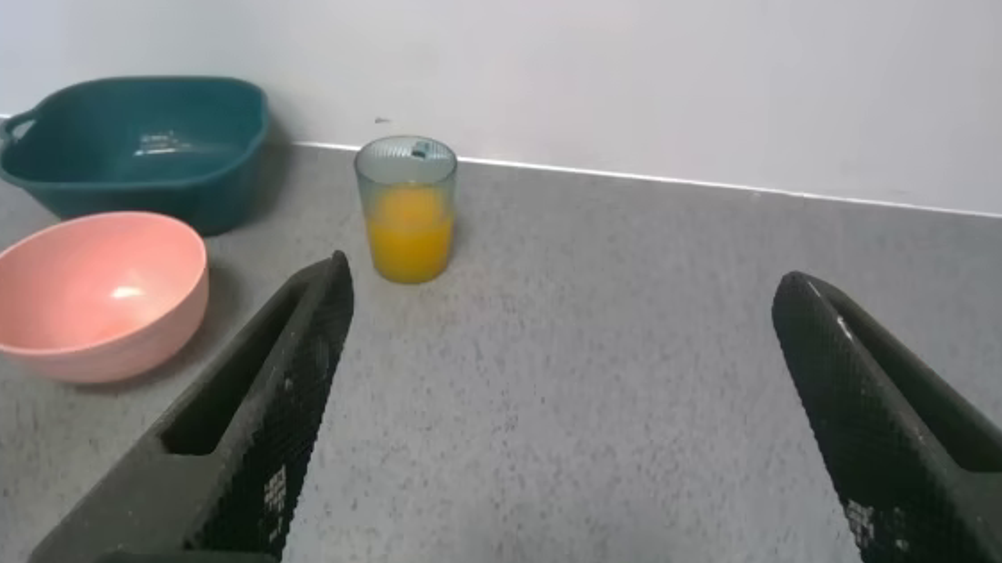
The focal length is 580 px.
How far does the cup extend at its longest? 0.131 m
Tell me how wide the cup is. 0.074 m
